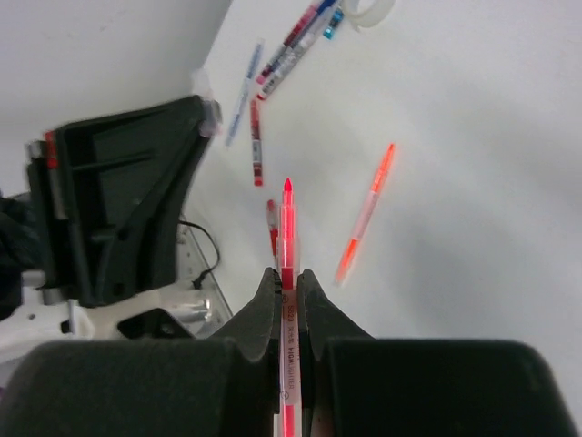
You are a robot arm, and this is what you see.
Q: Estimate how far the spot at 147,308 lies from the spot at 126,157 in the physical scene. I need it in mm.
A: 101mm
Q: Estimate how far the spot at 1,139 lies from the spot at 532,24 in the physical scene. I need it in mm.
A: 725mm
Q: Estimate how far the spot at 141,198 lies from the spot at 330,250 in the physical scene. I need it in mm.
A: 215mm
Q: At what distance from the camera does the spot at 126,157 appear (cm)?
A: 18.9cm
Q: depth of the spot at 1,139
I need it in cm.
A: 57.7cm
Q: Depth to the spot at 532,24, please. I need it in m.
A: 0.251m
